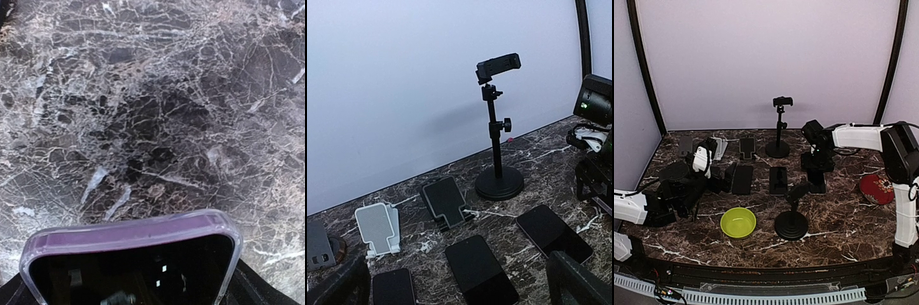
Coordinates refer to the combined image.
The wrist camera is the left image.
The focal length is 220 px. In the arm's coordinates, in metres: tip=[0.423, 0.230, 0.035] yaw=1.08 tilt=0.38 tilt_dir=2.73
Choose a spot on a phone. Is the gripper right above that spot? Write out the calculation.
Phone: pixel (129, 255)
Spot straight below the gripper: (137, 243)
Offset right in the image ~ -0.001 m
Offset up in the image ~ 0.022 m, ignoring height (the point only appears below the landing spot because of the viewpoint)
Image right, in the arm's axes = (cos(yaw), sin(yaw)) = (cos(1.08), sin(1.08)) = (0.471, 0.882)
Image up, in the arm's axes = (-sin(yaw), cos(yaw)) = (-0.882, 0.471)
Move = offset right * image right + offset up * image up = -0.001 * (0.471, 0.882) + 0.022 * (-0.882, 0.471) = (-0.020, 0.009) m
Goal = tip + move = (0.423, 0.230) + (-0.020, 0.009) = (0.403, 0.239) m
Distance to move = sqrt((-0.020)**2 + 0.009**2) = 0.022 m
Lined up (within 0.02 m)? 0.022 >= 0.02, so no
